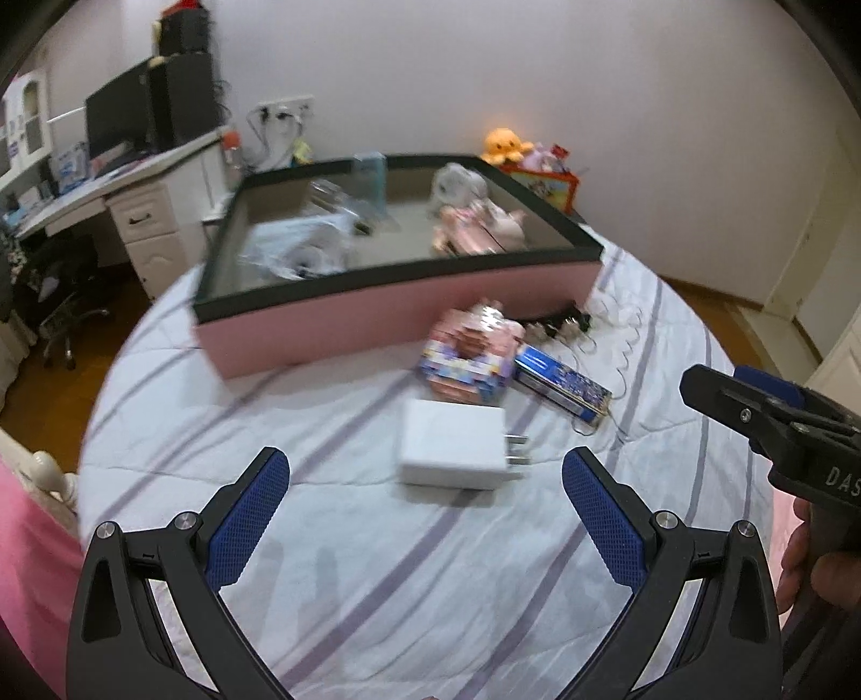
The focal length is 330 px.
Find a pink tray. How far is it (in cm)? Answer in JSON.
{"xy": [399, 313], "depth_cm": 19.3}
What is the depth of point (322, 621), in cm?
10.1
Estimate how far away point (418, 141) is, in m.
1.148
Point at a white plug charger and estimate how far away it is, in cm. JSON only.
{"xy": [455, 451], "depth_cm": 14.4}
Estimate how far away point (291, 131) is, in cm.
105.2
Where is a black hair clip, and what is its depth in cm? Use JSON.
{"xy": [560, 323], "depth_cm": 22.5}
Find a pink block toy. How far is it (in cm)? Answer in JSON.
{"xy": [468, 356], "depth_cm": 18.6}
